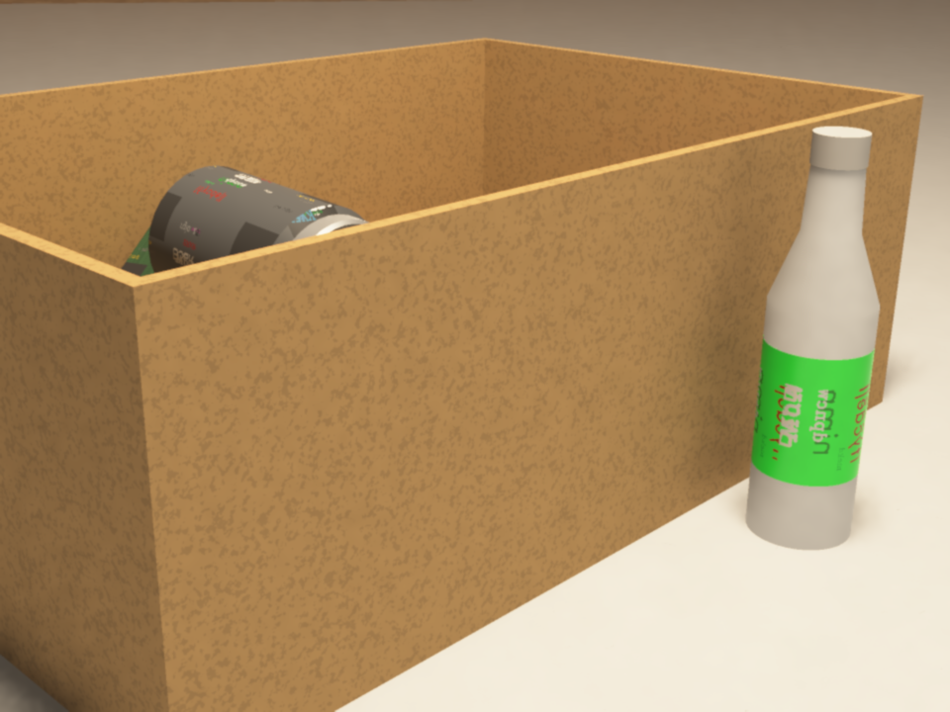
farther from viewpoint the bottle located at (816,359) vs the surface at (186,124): the surface at (186,124)
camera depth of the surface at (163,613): 50 centimeters
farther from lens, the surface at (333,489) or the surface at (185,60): the surface at (185,60)
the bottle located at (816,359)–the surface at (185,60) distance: 203 centimeters
